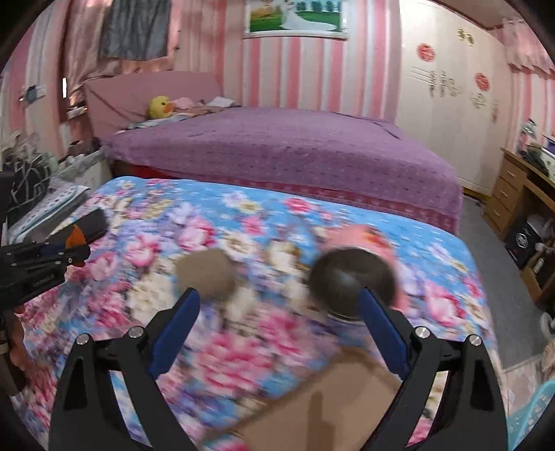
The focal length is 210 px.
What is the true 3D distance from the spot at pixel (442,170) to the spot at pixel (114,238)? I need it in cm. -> 104.5 cm.
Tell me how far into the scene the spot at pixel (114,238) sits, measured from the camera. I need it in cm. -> 24.3 cm.
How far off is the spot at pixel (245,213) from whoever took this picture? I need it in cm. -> 28.2 cm.
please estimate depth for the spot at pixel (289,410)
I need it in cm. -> 10.6 cm.
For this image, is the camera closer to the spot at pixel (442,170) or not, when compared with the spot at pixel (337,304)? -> No.
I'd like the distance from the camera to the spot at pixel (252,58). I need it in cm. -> 213.2 cm.
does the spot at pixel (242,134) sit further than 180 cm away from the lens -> No.
